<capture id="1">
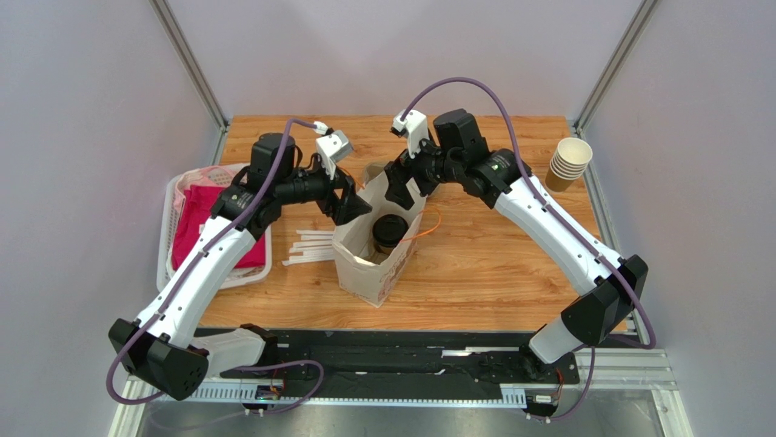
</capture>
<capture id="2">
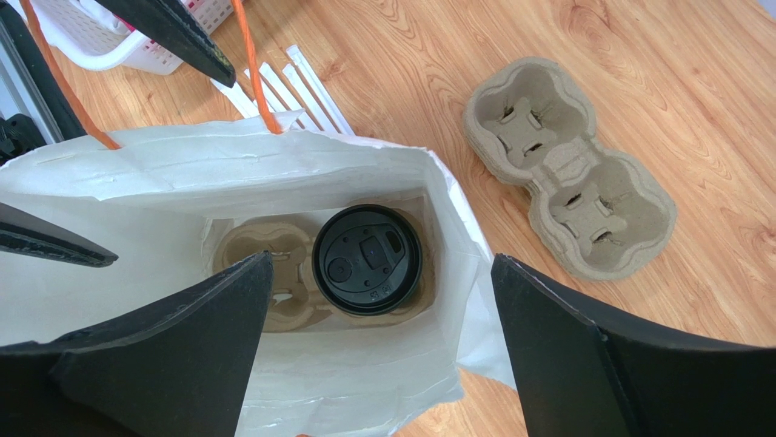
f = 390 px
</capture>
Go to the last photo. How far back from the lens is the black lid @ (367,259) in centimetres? Around 30.3 cm.
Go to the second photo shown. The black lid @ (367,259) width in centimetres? Around 8.7 cm across.
